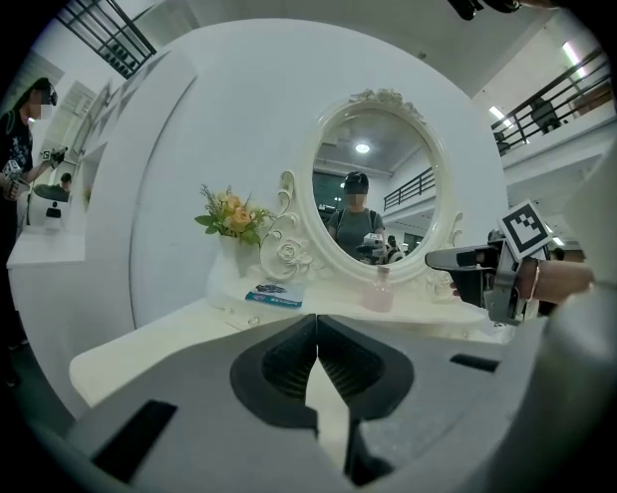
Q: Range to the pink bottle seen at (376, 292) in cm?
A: 32.6
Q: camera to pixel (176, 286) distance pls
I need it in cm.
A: 48.0
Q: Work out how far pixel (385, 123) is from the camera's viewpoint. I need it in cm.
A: 42.0
